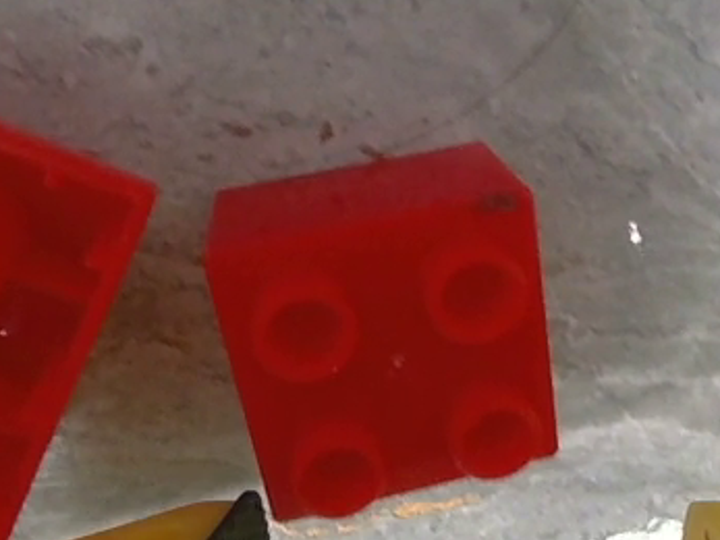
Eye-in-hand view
- The surface at (416, 210) or the surface at (611, 418), farther from camera? Format: JSON
- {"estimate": "surface at (611, 418)"}
- The surface at (146, 443) or the surface at (490, 235), farther from camera? Format: JSON
- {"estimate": "surface at (146, 443)"}
- The surface at (42, 354) — depth in centimeters? Roughly is fine. Format: JSON
- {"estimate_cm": 7}
